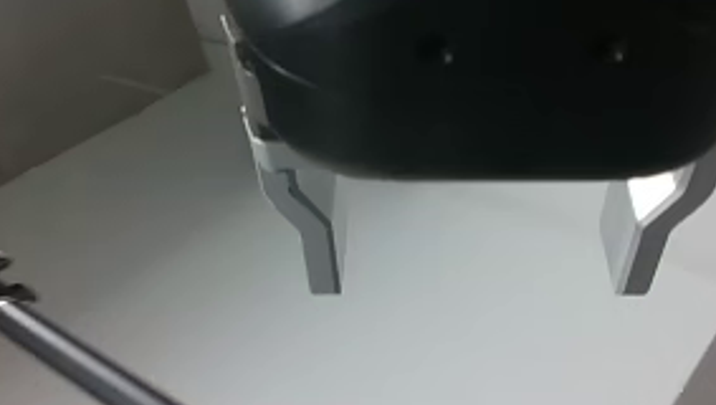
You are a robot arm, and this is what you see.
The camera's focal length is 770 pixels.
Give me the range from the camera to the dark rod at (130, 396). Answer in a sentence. From the lens, the dark rod at (130, 396) is about 55.0 centimetres away.
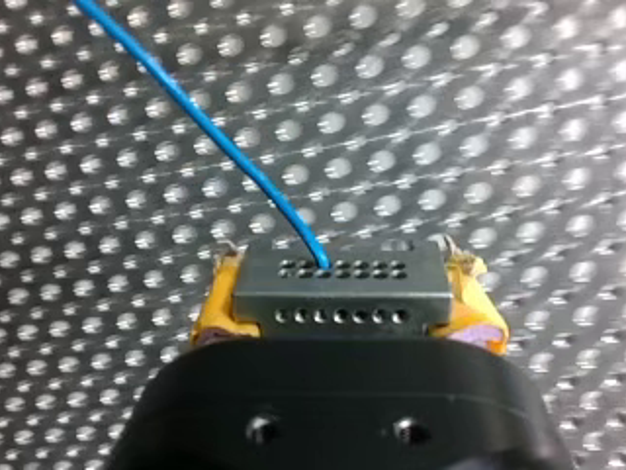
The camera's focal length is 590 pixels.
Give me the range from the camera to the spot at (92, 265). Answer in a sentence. From the lens, the spot at (92, 265) is about 30.4 centimetres away.
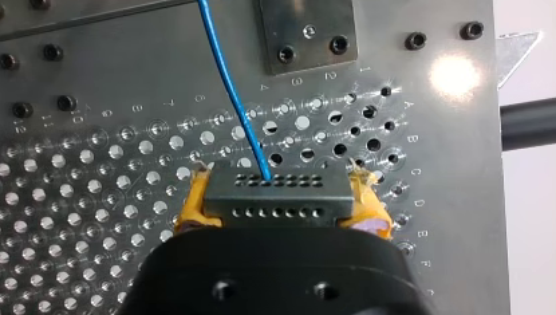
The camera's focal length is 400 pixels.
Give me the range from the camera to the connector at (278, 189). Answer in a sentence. From the lens, the connector at (278, 189) is about 11.5 centimetres away.
